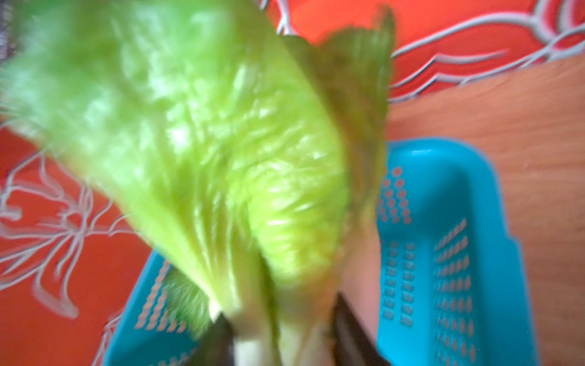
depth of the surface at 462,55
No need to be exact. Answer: 28 cm
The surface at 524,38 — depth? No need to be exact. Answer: 24 cm
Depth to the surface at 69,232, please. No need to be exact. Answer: 43 cm
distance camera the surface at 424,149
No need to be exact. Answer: 15 cm
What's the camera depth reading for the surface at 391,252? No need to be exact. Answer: 22 cm
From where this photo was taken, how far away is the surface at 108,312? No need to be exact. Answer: 47 cm
